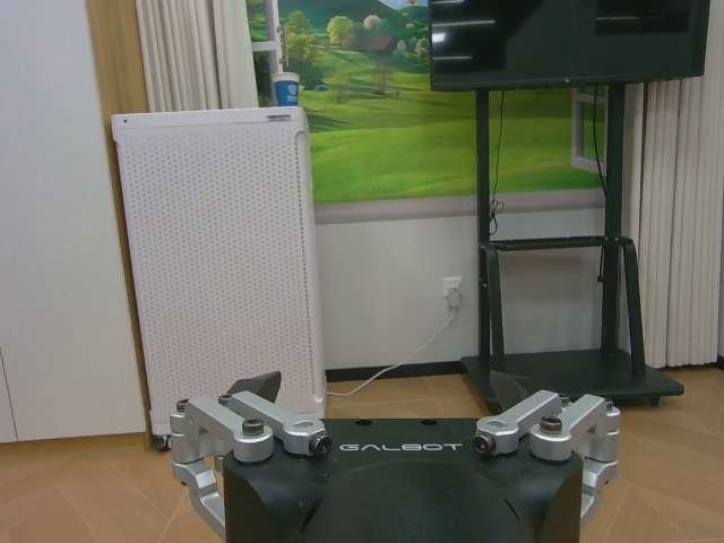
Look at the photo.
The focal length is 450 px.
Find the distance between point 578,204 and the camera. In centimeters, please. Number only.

187.6

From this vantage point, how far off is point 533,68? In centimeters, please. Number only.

154.2

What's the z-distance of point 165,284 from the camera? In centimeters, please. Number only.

136.5

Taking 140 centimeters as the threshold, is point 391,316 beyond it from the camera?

Yep

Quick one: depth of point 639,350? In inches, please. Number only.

64.5

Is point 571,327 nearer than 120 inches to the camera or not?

Yep

